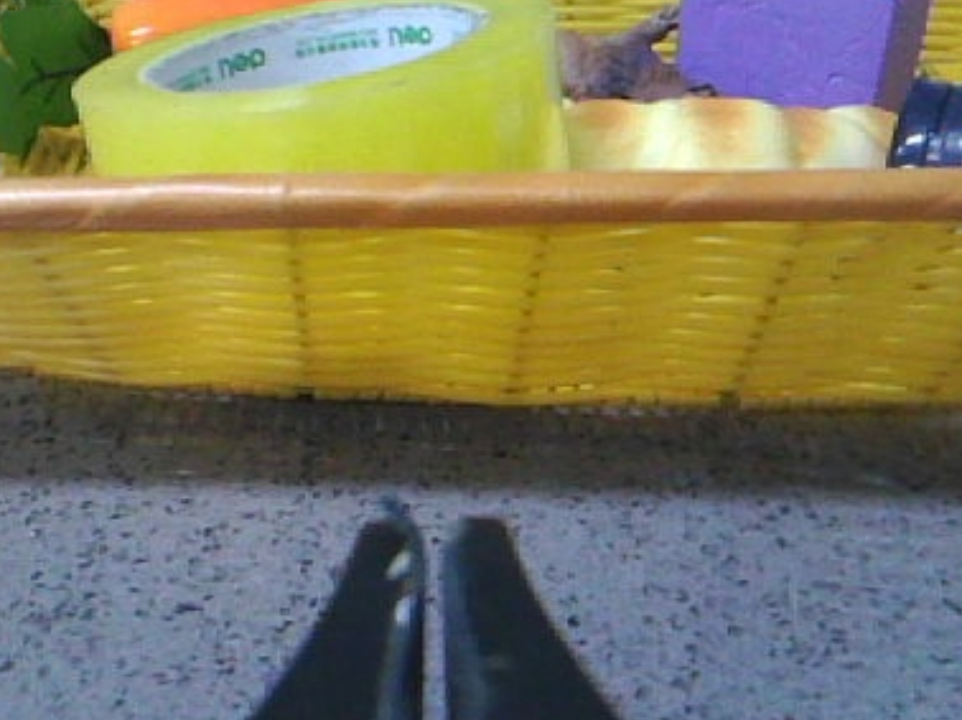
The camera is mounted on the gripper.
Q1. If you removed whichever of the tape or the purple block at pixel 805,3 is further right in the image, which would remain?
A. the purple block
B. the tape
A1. B

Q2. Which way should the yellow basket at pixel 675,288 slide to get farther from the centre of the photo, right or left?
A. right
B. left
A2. A

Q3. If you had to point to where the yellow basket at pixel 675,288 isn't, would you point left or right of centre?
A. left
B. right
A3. A

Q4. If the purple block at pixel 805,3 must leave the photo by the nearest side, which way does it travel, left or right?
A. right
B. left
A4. A

